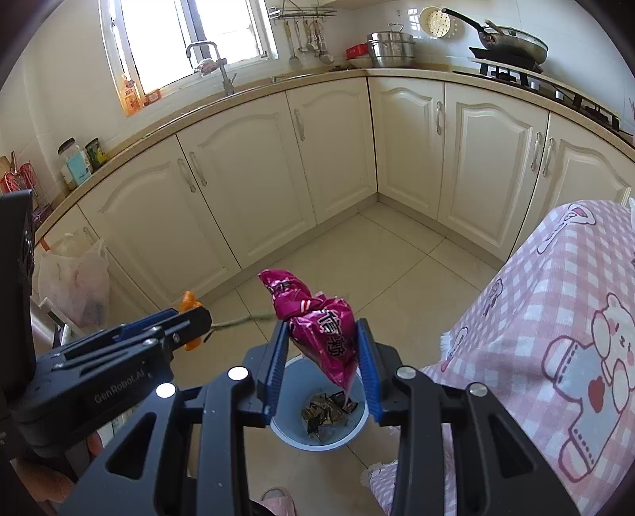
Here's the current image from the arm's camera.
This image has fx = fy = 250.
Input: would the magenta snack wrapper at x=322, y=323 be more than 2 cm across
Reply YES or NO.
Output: YES.
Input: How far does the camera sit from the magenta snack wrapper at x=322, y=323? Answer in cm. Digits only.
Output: 11.3
